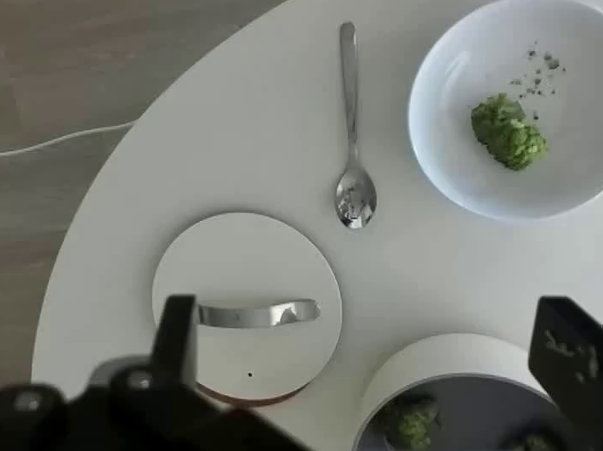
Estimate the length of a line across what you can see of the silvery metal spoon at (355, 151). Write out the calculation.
Real size ≈ 17.4 cm
Opposite edges: (355, 38), (355, 228)
Apparent size = 228 − 38 = 190 px
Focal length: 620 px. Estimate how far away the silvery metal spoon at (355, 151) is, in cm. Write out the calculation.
Depth = focal length × real size ÷ apparent size = 620 × 17.4 ÷ 190 = 56.8 cm
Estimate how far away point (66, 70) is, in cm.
145.9
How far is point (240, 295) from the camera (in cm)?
64.5
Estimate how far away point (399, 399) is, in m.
0.606
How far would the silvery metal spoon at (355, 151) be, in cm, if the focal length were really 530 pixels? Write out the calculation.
Depth = focal length × real size ÷ apparent size = 530 × 17.4 ÷ 190 = 48.5 cm
